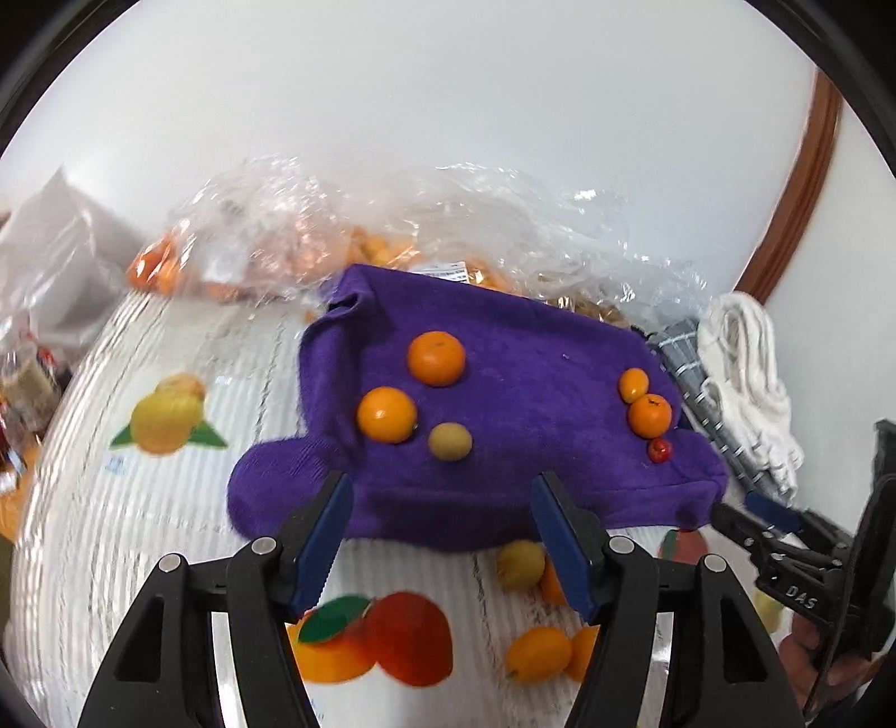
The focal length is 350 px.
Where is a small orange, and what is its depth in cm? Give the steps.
Location: (437, 357)
Endpoints: (407, 358), (465, 358)
Size in the image = 465 - 407 = 58 px
True size ≈ 4.1 cm
Depth = focal length · true size / size in the image = 350 · 4.1 / 58 = 24.7 cm
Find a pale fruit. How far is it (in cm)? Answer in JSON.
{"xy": [521, 559], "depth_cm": 15.9}
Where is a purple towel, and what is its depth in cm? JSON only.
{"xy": [536, 397], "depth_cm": 27.5}
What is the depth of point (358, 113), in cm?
26.8
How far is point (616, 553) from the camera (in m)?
0.068
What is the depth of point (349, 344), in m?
0.227
